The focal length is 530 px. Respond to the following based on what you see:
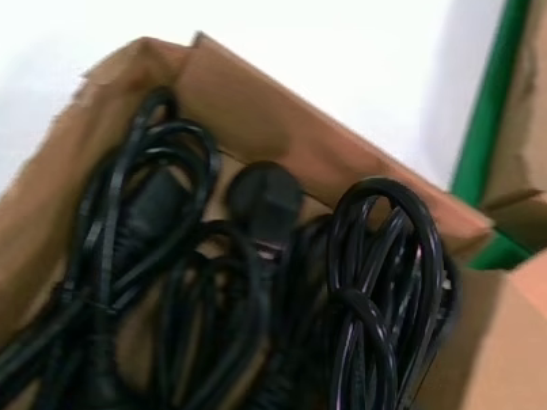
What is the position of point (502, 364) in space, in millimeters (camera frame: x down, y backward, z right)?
(86, -271, 124)

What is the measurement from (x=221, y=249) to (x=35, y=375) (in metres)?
0.09

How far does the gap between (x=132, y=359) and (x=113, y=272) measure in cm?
4.4

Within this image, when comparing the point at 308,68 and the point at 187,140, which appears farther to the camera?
the point at 308,68

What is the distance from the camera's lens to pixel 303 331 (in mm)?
251

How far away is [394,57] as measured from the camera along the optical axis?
1.144 ft

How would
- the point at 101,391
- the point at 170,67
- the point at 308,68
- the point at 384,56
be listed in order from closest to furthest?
1. the point at 101,391
2. the point at 170,67
3. the point at 308,68
4. the point at 384,56

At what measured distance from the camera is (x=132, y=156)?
225mm

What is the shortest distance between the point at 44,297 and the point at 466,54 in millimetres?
311

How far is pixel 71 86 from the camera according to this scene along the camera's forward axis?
26.5 centimetres

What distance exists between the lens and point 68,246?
8.72 inches

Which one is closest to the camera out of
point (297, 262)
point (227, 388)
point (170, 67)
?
point (227, 388)

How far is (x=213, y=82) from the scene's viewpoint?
24.9 cm

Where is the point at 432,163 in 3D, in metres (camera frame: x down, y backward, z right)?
(-0.027, -0.338, 0.103)

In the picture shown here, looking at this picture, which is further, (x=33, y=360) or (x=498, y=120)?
(x=498, y=120)

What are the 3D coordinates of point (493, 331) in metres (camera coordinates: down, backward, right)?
(0.068, -0.269, 0.117)

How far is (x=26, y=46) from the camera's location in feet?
0.86

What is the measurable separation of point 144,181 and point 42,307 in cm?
6.6

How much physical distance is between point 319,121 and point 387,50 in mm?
127

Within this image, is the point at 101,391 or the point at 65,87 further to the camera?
the point at 65,87

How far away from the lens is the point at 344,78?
0.33 metres

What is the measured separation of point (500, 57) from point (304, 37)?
16.2 cm

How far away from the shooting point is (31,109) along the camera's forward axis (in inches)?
10.04
